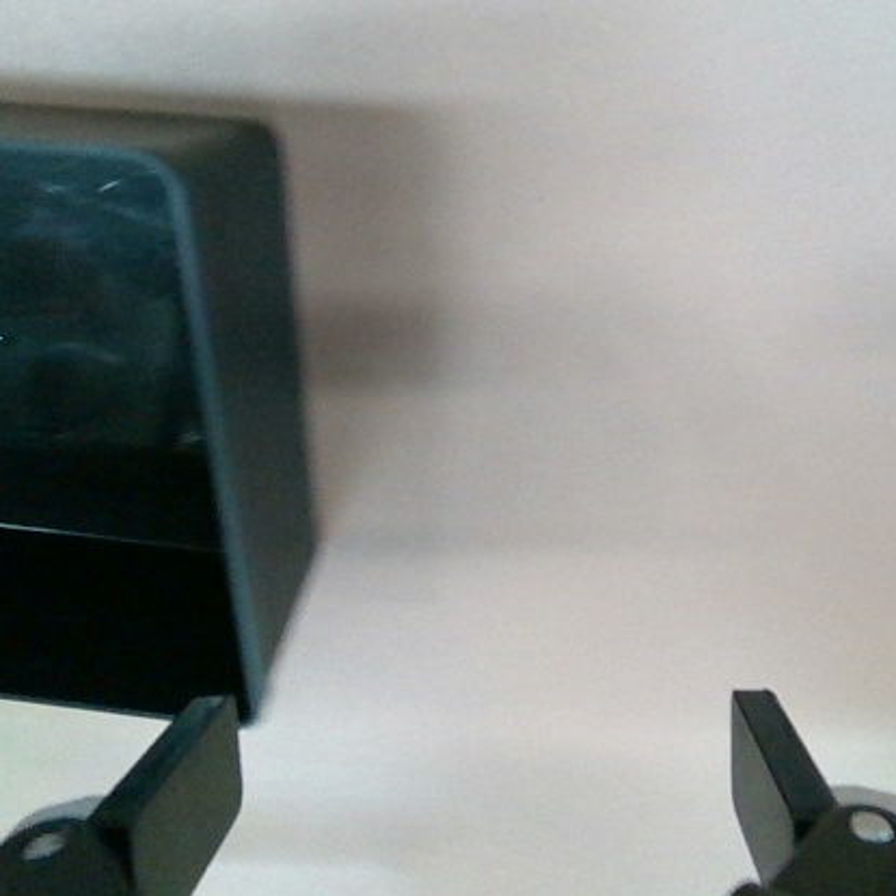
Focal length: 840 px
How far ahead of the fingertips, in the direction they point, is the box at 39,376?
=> Estimated 21.1 cm.
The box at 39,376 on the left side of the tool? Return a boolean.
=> True
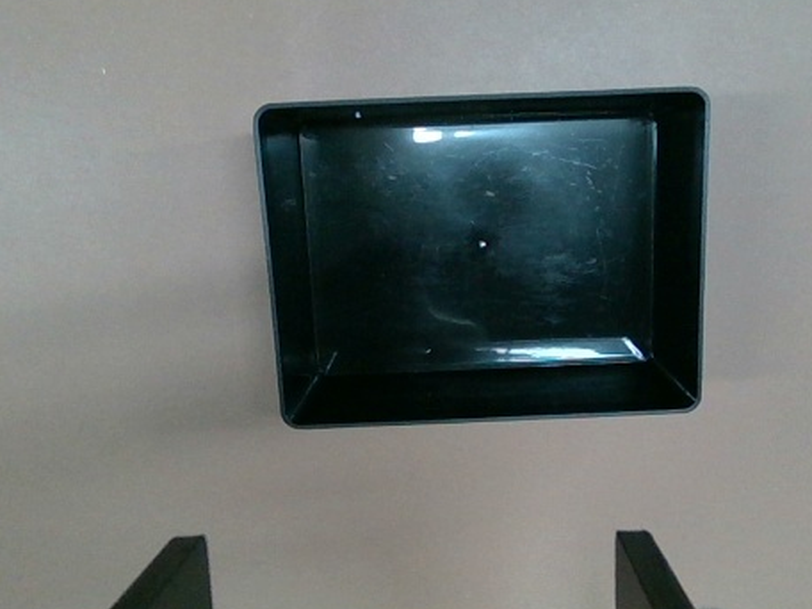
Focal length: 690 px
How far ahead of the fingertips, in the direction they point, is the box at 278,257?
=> Estimated 36.7 cm.
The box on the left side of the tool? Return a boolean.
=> True
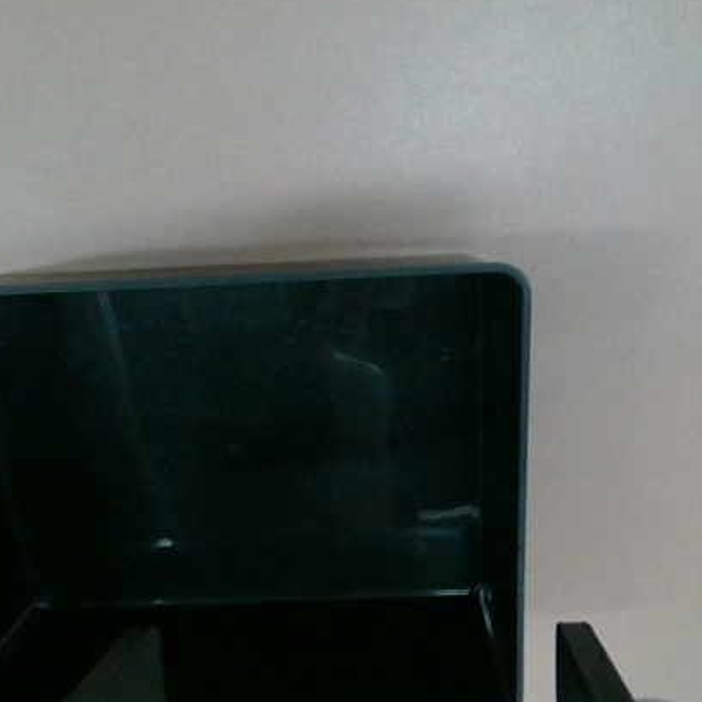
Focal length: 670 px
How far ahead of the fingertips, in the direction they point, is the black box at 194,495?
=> Estimated 25.0 cm.
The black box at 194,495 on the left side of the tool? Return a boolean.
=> True
